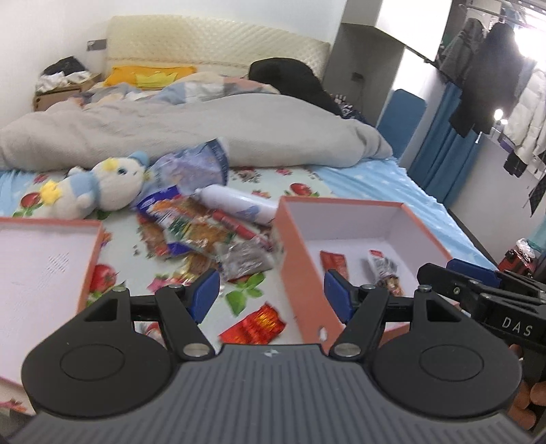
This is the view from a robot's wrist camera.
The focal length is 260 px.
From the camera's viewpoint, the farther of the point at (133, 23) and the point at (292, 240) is the point at (133, 23).
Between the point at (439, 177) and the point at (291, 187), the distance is 84.8 in.
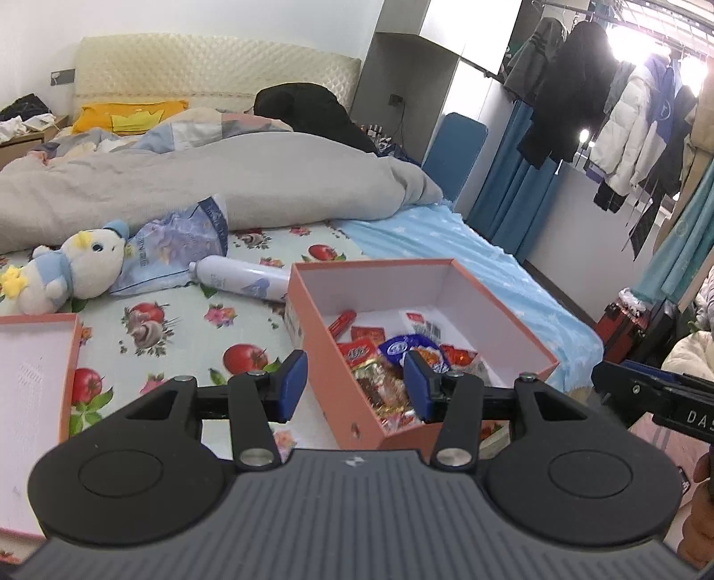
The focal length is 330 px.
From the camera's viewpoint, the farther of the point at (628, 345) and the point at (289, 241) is the point at (628, 345).
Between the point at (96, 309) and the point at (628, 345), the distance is 85.1 in.
